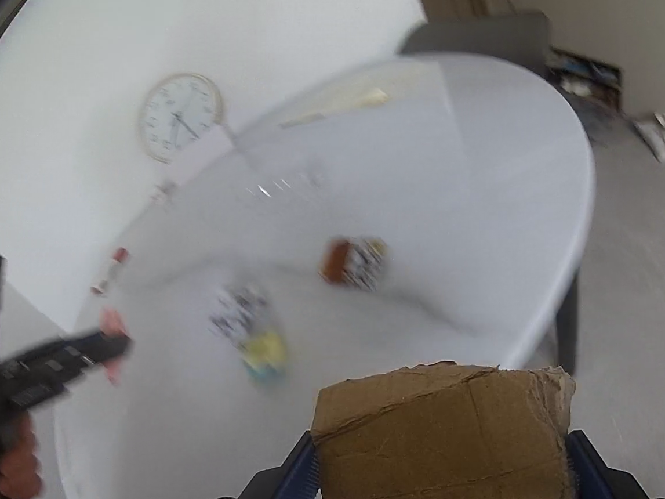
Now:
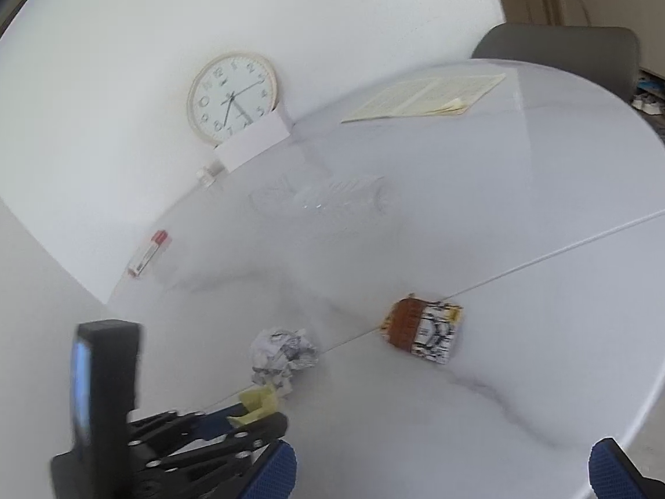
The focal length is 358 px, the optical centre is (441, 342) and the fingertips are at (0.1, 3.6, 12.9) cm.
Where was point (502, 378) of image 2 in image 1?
[427, 291]
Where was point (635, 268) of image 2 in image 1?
[539, 195]
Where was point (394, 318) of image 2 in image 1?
[329, 258]
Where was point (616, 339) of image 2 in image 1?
[523, 245]
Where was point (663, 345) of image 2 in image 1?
[566, 243]
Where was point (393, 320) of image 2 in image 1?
[328, 260]
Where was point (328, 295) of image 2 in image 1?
[274, 258]
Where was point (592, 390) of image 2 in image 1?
[505, 284]
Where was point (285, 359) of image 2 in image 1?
[238, 307]
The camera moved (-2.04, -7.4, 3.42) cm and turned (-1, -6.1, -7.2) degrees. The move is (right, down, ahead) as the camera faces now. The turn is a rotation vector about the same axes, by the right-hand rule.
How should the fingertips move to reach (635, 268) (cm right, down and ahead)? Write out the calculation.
Match in image 1: (539, 195)
Lens distortion: too large to triangulate
Estimated depth ≈ 27.1 cm
Right of the camera ≈ 16.7 cm
Down from the camera ≈ -6.4 cm
From the fingertips = (right, down, depth) − fingertips = (16.7, -6.4, 27.1) − (0.1, 3.6, 12.9) = (16.6, -10.0, 14.2) cm
Is that point where the fingertips would close? no
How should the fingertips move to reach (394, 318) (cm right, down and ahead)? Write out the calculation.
Match in image 1: (329, 258)
Lens distortion: too large to triangulate
Estimated depth ≈ 29.2 cm
Right of the camera = (x − centre x) × depth / focal length = (394 − 441) × 29.2 / 358 = -3.8 cm
Down from the camera = (y − centre y) × depth / focal length = (318 − 342) × 29.2 / 358 = -2.0 cm
From the fingertips = (right, down, depth) − fingertips = (-3.8, -2.0, 29.2) − (0.1, 3.6, 12.9) = (-3.9, -5.6, 16.3) cm
Is that point where the fingertips would close? no
